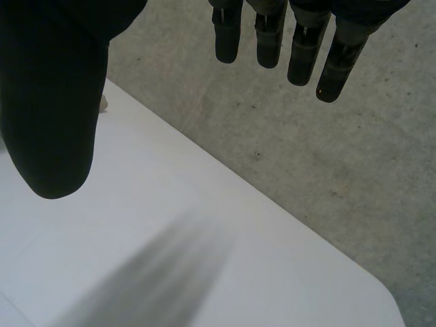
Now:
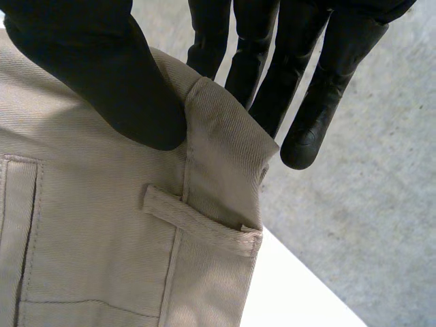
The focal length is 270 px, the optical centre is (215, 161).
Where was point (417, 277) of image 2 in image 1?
[426, 225]
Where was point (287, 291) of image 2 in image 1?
[293, 255]
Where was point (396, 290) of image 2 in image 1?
[406, 241]
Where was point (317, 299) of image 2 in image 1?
[326, 260]
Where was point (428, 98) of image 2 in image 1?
[422, 34]
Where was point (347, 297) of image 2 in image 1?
[356, 255]
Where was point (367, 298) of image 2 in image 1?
[377, 253]
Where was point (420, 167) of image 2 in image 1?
[420, 111]
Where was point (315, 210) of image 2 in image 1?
[314, 172]
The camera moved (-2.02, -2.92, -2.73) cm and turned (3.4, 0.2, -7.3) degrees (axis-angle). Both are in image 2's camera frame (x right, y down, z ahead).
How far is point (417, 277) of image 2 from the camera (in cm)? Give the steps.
Same point in image 1: (426, 225)
Lens distortion: small
Without the rotation = (426, 225) rotated by (-3.4, -0.2, 7.3) degrees = (417, 269)
Disparity in y = 269 - 277 = -8 px, too small to triangulate
Depth by eye ~ 59.6 cm
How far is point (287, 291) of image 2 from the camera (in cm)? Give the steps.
Same point in image 1: (293, 255)
Lens distortion: small
Without the rotation = (293, 255) rotated by (-3.4, -0.2, 7.3) degrees = (280, 283)
Disparity in y = 283 - 291 = -8 px, too small to triangulate
Depth by eye ~ 53.8 cm
